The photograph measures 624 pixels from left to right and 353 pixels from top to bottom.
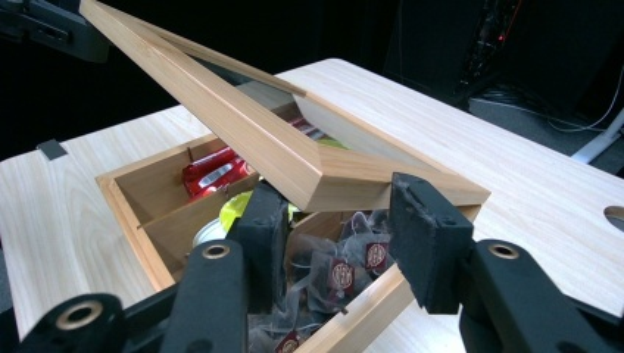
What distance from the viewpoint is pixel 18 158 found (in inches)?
15.77

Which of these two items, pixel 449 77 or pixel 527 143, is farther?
pixel 449 77

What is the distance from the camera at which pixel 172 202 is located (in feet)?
1.039

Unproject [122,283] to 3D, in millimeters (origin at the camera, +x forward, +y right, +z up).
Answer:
(276, -164, -93)

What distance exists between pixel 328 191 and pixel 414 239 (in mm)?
24

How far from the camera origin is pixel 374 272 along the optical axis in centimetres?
22.5

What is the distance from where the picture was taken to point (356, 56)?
1659mm

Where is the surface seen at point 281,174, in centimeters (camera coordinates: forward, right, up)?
(8.5, -0.8, 0.0)

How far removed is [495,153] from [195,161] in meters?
0.394

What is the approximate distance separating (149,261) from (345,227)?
6.06 inches

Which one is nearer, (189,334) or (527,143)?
(189,334)

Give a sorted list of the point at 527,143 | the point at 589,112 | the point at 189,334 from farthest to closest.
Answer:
the point at 589,112 → the point at 527,143 → the point at 189,334

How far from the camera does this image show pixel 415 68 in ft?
5.438

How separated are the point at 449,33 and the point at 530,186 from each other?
134.3cm

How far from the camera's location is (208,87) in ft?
0.393

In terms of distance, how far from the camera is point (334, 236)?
278 mm

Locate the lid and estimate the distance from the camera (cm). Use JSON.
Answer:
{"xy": [222, 111], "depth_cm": 10.6}

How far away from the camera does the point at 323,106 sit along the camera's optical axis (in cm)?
34.8
